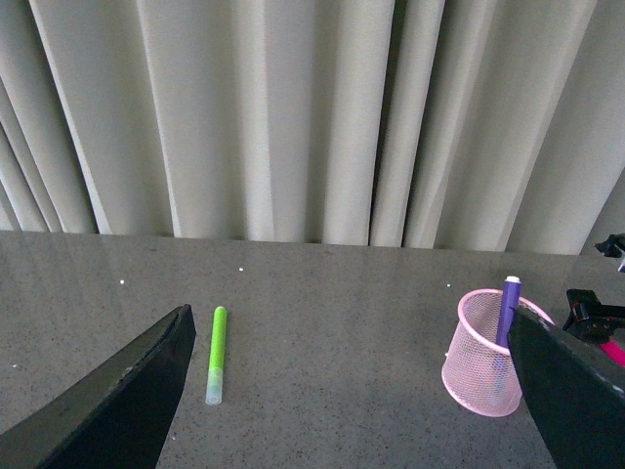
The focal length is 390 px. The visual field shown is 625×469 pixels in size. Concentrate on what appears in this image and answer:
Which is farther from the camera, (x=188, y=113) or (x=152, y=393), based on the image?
(x=188, y=113)

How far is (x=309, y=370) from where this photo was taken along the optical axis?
0.432 metres

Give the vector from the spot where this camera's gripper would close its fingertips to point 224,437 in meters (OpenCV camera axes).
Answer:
(-0.091, 0.162, 0.259)

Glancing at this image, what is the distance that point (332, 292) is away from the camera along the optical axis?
555 mm

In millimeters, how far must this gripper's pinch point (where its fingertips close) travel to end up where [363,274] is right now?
502

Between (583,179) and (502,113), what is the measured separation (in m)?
0.179

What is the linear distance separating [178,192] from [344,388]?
38.6 cm

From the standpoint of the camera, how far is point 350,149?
0.569 m

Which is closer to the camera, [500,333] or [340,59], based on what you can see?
[500,333]

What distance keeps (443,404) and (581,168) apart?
0.451m

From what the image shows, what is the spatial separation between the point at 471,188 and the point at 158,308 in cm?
51.6

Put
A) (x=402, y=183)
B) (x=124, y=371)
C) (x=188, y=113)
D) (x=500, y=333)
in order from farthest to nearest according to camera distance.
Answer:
(x=402, y=183)
(x=188, y=113)
(x=500, y=333)
(x=124, y=371)

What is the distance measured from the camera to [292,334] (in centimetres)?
48.0

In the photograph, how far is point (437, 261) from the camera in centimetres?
64.0

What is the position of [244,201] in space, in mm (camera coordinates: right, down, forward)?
(-115, -65, 662)

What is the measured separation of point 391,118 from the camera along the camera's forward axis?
554mm

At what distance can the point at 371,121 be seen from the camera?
54.2 centimetres

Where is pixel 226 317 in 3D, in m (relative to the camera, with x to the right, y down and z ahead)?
(-0.109, 0.097, 0.490)

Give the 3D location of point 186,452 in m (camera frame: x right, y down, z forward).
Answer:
(-0.113, 0.191, 0.346)

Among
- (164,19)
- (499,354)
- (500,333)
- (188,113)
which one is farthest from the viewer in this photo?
(188,113)

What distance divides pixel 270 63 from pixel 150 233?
1.224 ft

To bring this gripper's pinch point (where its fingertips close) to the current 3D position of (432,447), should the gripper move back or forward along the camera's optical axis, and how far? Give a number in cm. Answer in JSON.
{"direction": "forward", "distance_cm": 26.1}

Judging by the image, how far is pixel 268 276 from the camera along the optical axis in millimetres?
583

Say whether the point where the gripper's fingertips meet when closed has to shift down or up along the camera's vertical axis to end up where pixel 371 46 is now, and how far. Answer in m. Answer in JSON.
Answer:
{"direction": "up", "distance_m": 0.263}

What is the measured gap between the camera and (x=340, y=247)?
66.2 cm

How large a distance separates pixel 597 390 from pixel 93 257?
25.98 inches
